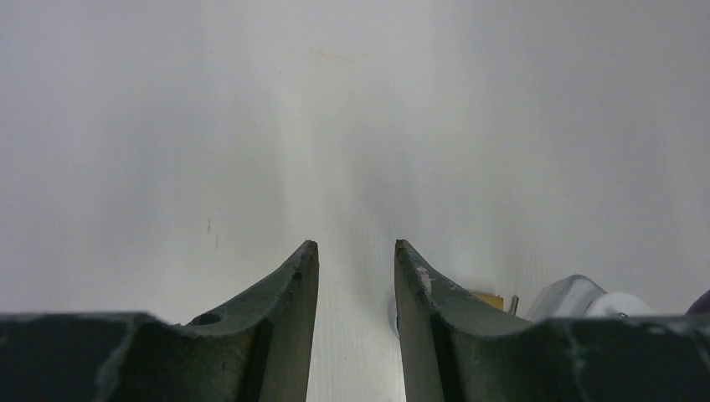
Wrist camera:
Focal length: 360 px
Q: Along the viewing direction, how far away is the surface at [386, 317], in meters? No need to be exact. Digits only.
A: 0.34
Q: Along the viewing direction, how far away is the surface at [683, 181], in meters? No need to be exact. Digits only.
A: 0.38
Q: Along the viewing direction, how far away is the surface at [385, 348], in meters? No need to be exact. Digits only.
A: 0.33
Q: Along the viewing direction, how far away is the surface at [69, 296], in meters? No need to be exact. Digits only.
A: 0.30
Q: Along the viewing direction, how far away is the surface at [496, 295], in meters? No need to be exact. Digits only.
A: 0.35
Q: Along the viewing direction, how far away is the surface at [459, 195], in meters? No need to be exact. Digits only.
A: 0.35
